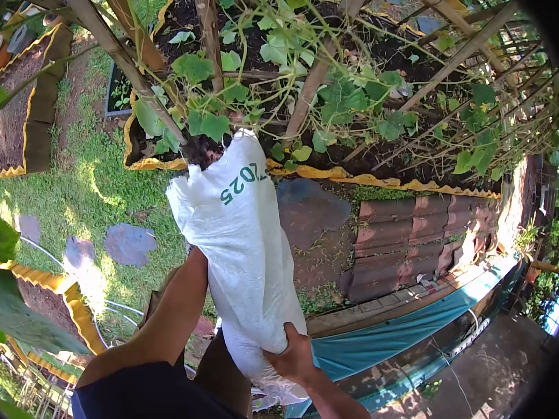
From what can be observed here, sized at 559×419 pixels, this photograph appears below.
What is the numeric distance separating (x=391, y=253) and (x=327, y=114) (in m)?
1.081

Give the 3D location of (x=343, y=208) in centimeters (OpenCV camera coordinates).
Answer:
(33.6, -0.2, 109.5)

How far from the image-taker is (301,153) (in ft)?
2.362

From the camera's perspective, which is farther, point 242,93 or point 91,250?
point 91,250

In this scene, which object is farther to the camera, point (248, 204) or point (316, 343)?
point (316, 343)

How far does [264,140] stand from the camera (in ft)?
2.470

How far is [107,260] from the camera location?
92.3 cm

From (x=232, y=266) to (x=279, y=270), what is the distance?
9.8 cm

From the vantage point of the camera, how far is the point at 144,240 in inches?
36.88

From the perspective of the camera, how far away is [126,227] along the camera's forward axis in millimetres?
902

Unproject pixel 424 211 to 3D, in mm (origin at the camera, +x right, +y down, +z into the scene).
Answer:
(943, 19, 1163)

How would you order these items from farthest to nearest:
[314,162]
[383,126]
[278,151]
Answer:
[314,162], [278,151], [383,126]

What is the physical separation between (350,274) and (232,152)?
3.274ft

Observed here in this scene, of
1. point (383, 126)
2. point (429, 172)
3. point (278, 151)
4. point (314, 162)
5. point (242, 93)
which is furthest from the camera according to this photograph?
point (429, 172)

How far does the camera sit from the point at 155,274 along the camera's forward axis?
3.294ft

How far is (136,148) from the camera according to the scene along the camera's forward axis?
700 mm

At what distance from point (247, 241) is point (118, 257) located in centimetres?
98.8

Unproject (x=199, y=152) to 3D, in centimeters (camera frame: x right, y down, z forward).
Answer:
(-27.4, -19.6, 68.2)

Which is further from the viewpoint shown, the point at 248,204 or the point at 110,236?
the point at 110,236

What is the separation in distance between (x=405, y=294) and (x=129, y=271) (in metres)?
1.740

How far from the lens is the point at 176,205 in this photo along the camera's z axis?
480mm

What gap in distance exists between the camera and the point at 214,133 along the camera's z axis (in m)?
0.411

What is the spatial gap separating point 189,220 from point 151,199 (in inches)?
24.60
